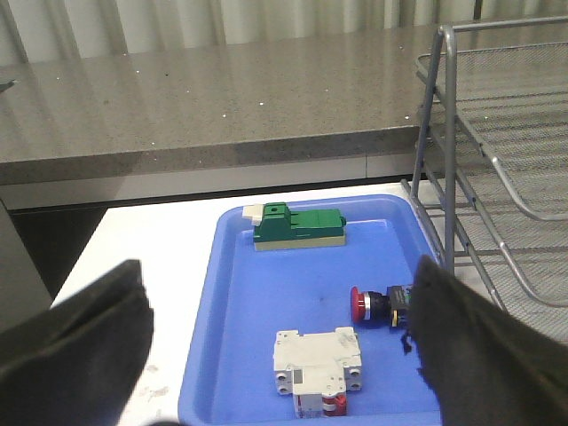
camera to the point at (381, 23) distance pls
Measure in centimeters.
118.1

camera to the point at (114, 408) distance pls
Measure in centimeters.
8.9

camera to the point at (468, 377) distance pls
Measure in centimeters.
8.4

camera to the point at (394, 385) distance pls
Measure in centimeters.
39.3

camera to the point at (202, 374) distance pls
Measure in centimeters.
39.8

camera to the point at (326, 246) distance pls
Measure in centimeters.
56.3

